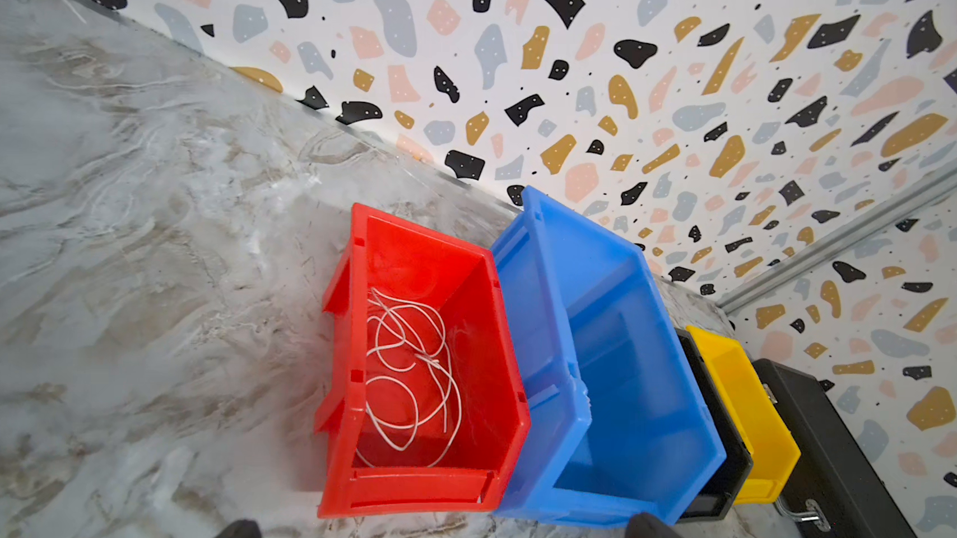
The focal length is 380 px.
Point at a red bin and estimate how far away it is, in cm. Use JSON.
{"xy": [399, 257], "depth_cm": 29.5}
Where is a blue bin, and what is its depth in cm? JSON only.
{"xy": [623, 453], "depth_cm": 33.6}
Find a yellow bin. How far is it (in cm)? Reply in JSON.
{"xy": [769, 441], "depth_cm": 44.1}
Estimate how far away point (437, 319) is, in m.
0.34
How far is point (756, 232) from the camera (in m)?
0.65
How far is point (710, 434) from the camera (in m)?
0.28
